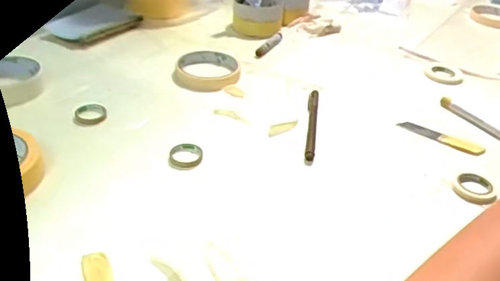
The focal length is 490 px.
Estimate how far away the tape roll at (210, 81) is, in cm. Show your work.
Edges: (173, 71), (240, 71)
True size ≈ 8.9 cm
Size in the image = 240 - 173 = 67 px
Depth = focal length * true size / size in the image = 490 * 8.9 / 67 = 65.1 cm
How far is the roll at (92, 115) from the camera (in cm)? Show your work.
Edges: (73, 116), (106, 112)
True size ≈ 3.8 cm
Size in the image = sqrt((106 - 73)^2 + (116 - 112)^2) = 33 px
Depth = focal length * true size / size in the image = 490 * 3.8 / 33 = 56.4 cm
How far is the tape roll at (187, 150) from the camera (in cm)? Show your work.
Edges: (168, 156), (202, 156)
True size ≈ 3.6 cm
Size in the image = 202 - 168 = 34 px
Depth = focal length * true size / size in the image = 490 * 3.6 / 34 = 51.9 cm
